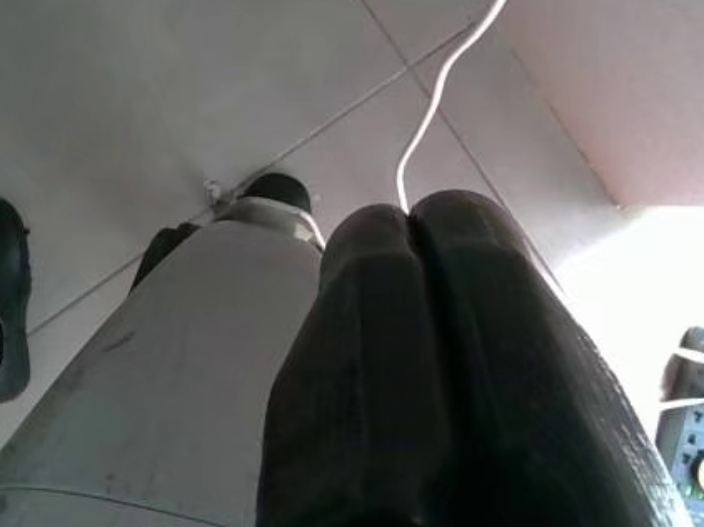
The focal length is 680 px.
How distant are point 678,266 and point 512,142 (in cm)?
19.7

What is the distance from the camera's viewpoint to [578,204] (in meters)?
0.660

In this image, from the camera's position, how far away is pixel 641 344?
0.667 meters

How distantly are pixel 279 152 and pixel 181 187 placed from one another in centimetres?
9.8

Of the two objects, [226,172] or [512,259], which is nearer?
[512,259]

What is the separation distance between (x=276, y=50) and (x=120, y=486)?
22.11 inches

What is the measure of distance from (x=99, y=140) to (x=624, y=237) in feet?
1.669

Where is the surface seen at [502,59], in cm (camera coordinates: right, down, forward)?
(14.5, -19.7, 64.2)

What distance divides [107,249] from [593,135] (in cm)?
45.9

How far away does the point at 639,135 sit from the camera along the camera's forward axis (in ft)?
1.784

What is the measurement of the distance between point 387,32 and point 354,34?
32 mm

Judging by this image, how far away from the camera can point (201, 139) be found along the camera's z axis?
617 mm

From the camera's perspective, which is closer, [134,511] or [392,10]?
[134,511]

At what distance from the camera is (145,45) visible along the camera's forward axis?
60.3 cm

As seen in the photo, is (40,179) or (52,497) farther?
(40,179)

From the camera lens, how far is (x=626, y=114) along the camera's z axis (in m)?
0.539

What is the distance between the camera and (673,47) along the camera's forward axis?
421 millimetres

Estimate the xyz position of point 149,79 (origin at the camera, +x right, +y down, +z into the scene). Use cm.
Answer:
(-18.9, -17.2, 60.6)

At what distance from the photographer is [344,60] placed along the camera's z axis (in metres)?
0.625

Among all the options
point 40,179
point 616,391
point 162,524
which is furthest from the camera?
point 40,179

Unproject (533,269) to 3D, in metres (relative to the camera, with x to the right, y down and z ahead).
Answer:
(0.019, 0.001, 0.073)

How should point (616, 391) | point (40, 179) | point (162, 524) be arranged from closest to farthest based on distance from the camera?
point (616, 391) → point (162, 524) → point (40, 179)

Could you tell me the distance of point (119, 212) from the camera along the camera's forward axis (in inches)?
24.15
